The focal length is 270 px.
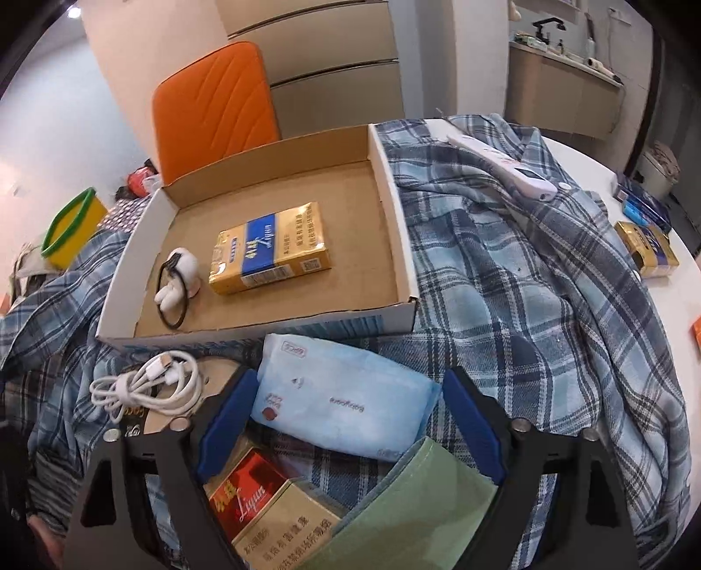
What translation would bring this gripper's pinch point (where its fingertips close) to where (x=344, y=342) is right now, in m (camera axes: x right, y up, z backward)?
(-0.004, 0.012, -0.012)

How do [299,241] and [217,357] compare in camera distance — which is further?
[299,241]

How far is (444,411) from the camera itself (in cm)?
12.3

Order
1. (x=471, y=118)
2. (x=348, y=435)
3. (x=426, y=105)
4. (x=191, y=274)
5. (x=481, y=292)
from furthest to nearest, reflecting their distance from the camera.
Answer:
(x=426, y=105) → (x=471, y=118) → (x=191, y=274) → (x=481, y=292) → (x=348, y=435)

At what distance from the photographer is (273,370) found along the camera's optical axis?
0.11 metres

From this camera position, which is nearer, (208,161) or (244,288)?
(244,288)

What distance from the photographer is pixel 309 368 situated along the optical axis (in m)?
0.11

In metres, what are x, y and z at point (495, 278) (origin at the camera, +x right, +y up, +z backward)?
(0.089, 0.011, -0.149)

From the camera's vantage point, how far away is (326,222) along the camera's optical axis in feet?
0.68

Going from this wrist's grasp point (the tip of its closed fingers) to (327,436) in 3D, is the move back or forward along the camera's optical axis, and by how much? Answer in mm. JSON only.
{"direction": "back", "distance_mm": 28}

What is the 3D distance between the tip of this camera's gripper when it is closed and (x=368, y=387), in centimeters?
2.4

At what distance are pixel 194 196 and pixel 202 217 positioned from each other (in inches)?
1.49

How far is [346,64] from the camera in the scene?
644 millimetres

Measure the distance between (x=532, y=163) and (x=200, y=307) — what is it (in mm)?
334

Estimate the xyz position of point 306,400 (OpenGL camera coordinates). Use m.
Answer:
(-0.018, -0.044, -0.108)

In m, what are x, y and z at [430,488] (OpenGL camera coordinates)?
(0.033, -0.080, -0.087)

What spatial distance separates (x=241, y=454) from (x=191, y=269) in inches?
5.21

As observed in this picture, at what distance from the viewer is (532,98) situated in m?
0.74

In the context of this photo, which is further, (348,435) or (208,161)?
(208,161)

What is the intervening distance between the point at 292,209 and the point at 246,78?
1.276ft

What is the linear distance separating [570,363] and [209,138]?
0.67m

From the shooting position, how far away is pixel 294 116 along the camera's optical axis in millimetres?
796

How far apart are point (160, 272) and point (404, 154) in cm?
25.5

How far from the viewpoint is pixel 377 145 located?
0.18 m

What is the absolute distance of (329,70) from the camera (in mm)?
661

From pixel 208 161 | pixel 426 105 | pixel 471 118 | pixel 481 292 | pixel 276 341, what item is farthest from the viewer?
pixel 426 105

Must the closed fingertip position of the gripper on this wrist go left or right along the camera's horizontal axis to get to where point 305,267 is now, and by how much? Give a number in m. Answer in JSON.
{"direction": "left", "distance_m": 0.031}
